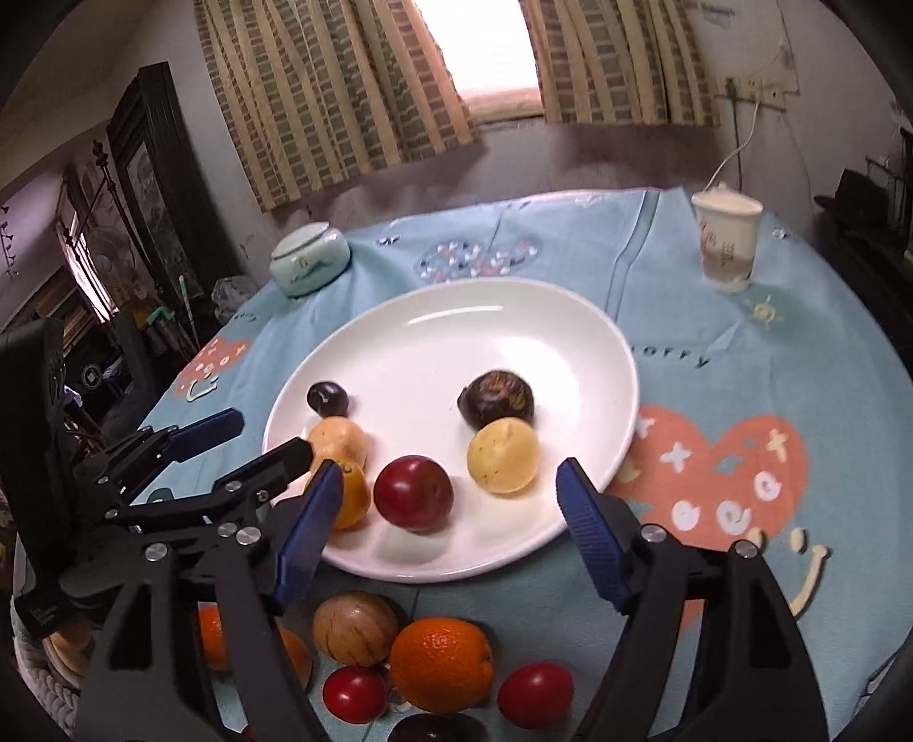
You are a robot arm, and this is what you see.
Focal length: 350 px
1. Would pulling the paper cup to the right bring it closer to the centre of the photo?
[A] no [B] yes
[A]
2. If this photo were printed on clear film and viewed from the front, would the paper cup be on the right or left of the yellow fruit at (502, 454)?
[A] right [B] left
[A]
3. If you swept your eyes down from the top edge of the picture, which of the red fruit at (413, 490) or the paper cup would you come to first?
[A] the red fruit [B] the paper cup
[B]
